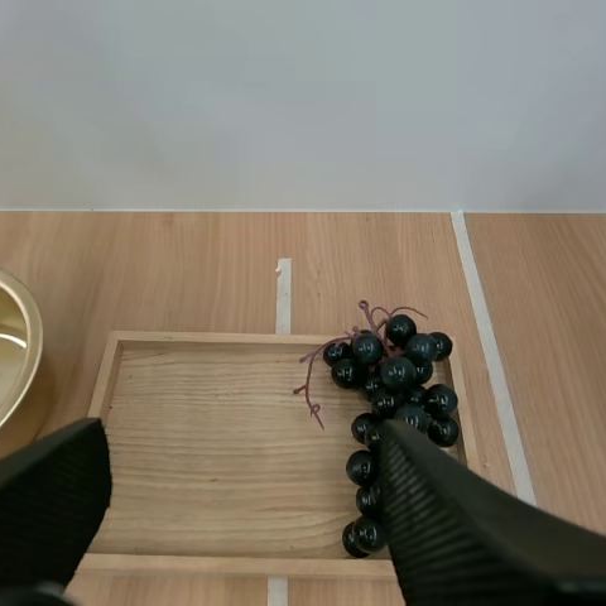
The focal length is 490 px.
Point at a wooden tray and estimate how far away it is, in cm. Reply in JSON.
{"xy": [232, 485], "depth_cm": 32.0}
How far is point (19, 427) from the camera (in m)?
0.315
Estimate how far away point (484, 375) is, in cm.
37.3
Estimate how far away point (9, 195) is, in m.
0.454
